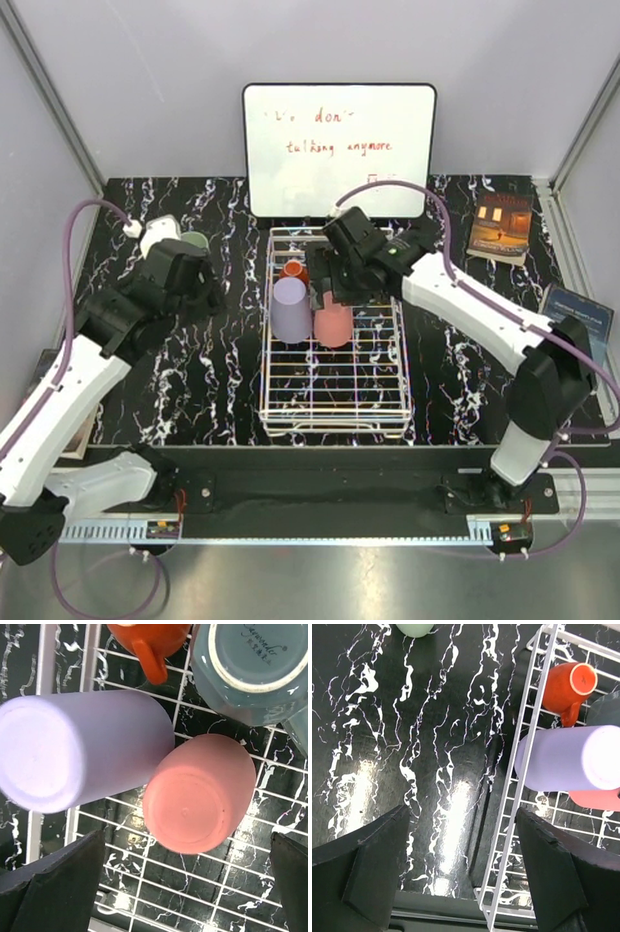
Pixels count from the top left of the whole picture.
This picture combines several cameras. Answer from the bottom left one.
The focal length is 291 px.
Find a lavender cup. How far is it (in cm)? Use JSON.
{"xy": [76, 747], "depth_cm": 14.1}
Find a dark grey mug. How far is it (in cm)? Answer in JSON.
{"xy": [264, 665], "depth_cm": 13.0}
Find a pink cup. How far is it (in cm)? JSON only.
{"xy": [197, 795], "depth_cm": 15.7}
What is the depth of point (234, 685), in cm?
13.4
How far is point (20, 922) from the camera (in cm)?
7.6
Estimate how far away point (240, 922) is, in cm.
35.0
